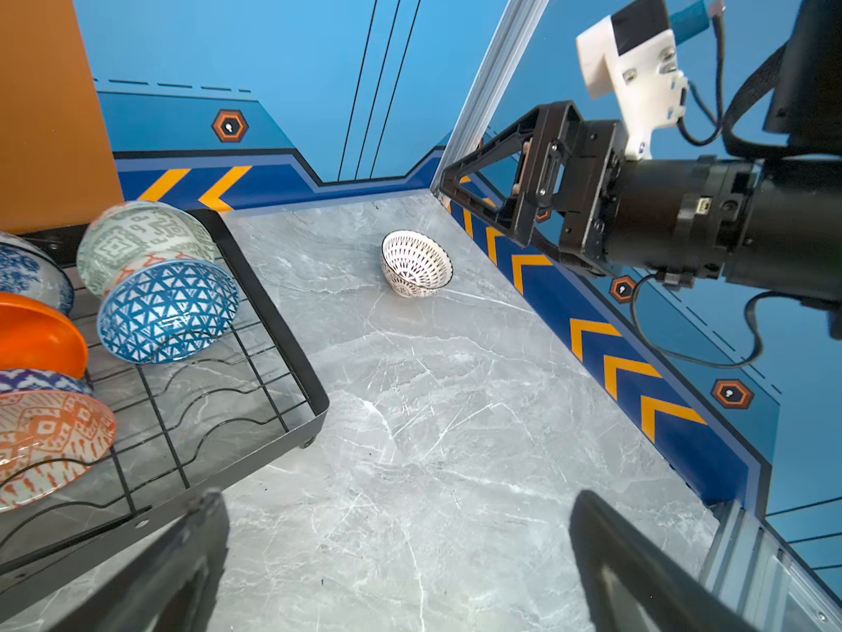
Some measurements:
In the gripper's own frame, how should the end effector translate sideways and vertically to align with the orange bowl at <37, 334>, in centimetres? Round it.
left 29 and down 6
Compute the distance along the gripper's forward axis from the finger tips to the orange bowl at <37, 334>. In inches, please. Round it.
7
